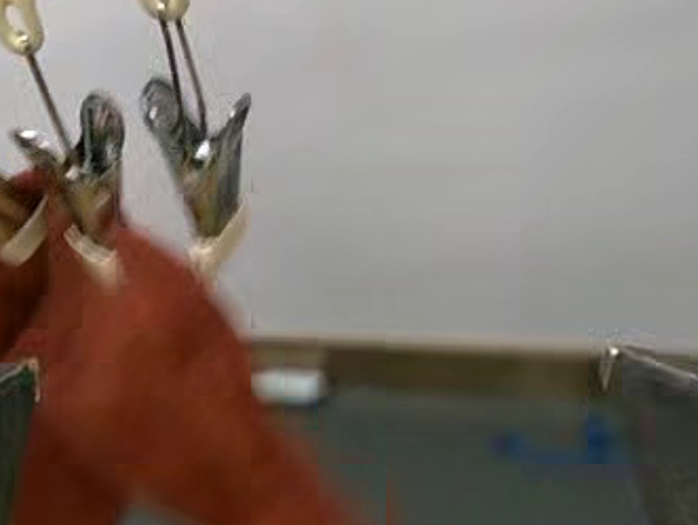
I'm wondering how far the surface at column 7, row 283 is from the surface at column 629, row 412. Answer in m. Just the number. 0.185
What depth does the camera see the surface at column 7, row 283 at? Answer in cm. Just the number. 23.1
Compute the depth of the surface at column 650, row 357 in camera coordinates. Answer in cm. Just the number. 10.5
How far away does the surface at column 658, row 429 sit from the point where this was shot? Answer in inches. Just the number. 3.8
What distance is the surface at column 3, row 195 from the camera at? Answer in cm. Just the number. 22.0
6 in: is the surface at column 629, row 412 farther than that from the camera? no
